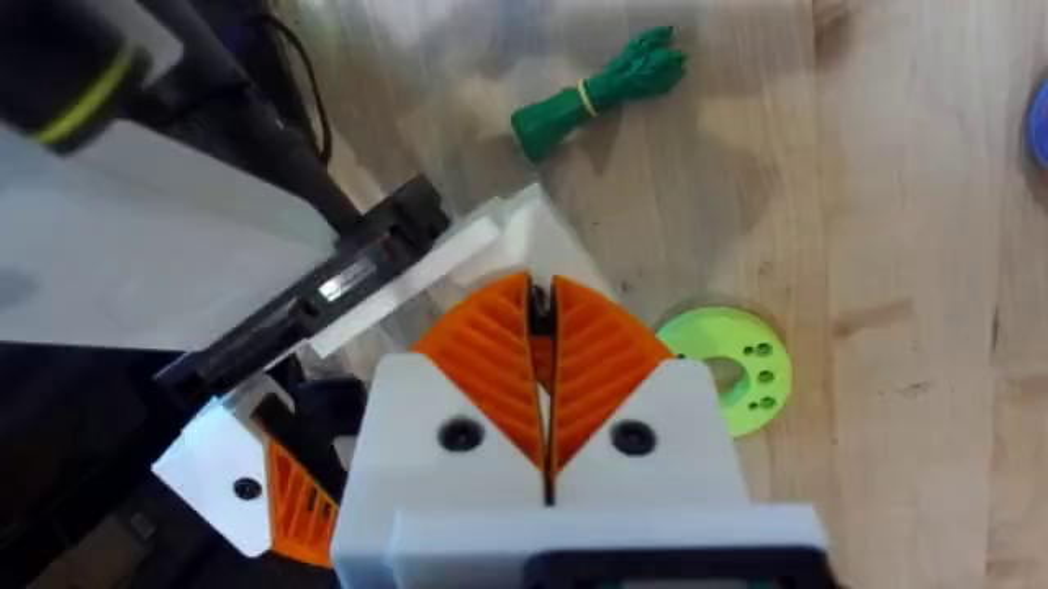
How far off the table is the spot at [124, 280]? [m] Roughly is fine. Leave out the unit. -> 0.24
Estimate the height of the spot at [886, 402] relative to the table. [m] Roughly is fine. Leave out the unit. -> 0.00
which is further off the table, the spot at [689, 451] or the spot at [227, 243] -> spot at [689, 451]
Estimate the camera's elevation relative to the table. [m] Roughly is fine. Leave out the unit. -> 0.36
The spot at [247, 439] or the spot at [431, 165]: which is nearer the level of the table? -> spot at [431, 165]
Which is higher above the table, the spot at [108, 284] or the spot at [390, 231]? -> spot at [108, 284]
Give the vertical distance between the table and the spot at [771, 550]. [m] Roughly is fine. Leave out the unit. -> 0.30
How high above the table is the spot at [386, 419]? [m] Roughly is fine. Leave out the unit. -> 0.27
